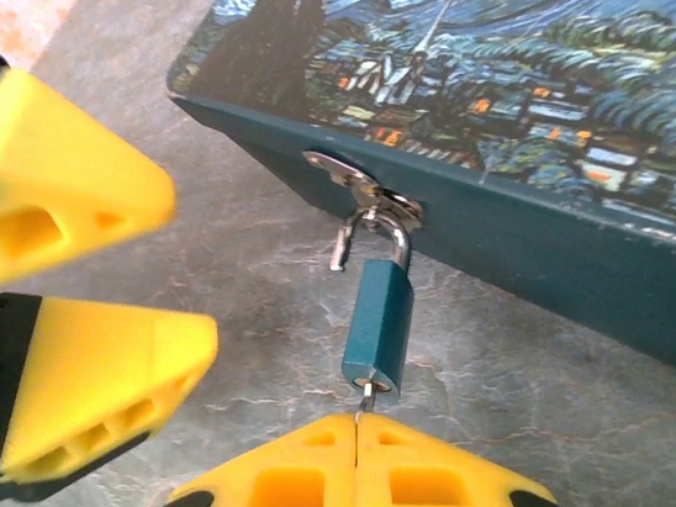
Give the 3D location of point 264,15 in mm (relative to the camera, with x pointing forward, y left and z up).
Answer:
(142, 21, 70)

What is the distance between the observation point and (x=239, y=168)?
25.0 centimetres

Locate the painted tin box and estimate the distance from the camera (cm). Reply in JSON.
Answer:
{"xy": [552, 100], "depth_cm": 7.5}

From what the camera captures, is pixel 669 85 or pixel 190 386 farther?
pixel 190 386

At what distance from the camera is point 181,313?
0.514ft

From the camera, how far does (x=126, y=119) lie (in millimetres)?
355

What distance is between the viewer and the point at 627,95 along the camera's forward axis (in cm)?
6.8

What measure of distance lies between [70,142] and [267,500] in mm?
75

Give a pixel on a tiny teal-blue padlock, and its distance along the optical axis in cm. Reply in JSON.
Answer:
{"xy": [376, 328], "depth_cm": 10.3}

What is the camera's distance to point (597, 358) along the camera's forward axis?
0.403 feet

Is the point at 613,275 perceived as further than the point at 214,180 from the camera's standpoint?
No

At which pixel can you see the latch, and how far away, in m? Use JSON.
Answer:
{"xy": [360, 193], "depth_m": 0.118}

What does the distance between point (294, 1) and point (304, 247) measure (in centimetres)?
9.4

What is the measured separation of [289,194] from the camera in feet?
0.72

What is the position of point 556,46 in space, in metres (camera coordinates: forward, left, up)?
(0.079, -0.037, 0.035)

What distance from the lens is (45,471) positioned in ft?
0.44

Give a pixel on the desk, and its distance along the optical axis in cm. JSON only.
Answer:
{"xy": [576, 433], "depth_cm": 11.8}

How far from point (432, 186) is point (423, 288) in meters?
0.07

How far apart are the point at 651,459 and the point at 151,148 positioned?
1.002 feet

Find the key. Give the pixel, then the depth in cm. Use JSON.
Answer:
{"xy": [365, 390], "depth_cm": 10.4}

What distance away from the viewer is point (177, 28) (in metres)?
0.38

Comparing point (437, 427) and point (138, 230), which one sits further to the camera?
point (437, 427)
